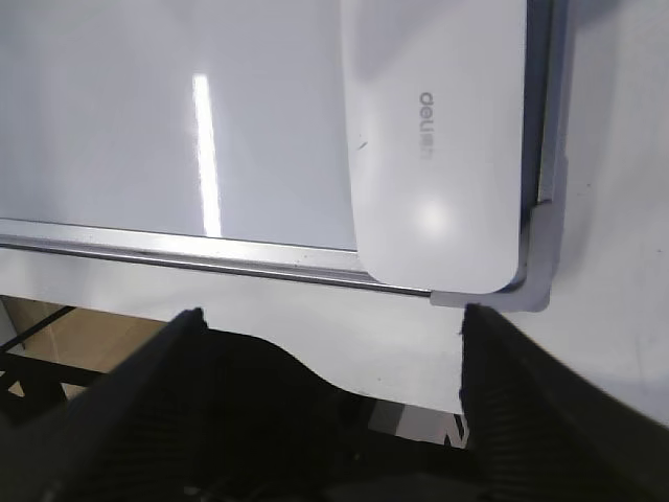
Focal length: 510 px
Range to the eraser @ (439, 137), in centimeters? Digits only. 18.1
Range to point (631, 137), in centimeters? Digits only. 19.8
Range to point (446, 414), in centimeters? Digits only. 26.7
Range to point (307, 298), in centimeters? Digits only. 27.0
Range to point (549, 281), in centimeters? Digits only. 20.9
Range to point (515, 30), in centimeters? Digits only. 16.5
